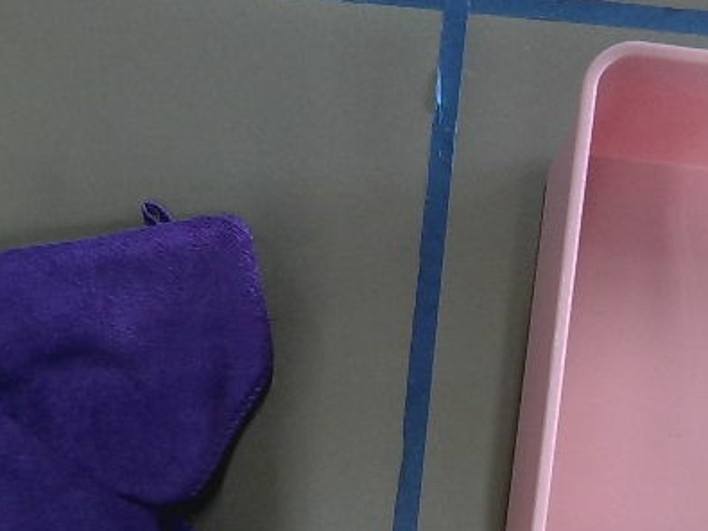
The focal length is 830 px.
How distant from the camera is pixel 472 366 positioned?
1.110 feet

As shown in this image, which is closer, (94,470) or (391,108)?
(94,470)

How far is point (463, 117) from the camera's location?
1.135 ft

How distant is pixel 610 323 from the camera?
33.4 cm

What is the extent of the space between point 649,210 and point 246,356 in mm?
175

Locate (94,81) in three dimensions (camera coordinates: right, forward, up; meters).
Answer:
(-0.107, 0.356, 0.076)

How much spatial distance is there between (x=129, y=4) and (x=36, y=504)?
20.4cm

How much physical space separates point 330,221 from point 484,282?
0.225ft

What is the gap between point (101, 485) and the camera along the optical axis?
319mm

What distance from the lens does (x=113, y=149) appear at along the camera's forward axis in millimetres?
353

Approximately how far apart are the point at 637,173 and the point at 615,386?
8.8 cm

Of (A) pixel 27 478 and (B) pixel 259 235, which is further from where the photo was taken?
(B) pixel 259 235

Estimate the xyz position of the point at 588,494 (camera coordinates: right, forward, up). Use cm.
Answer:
(9.6, 33.0, -9.4)

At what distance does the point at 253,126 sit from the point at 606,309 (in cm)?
16.4

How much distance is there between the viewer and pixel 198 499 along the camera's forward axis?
1.120ft

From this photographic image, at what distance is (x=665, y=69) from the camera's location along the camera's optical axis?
247 millimetres

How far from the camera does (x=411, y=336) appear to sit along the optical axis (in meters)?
0.341

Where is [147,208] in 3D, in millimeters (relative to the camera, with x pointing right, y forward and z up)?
(-85, 350, 23)

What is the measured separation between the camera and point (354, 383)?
1.118 feet

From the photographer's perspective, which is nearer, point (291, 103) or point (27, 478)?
point (27, 478)

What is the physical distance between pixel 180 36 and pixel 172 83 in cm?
2.0
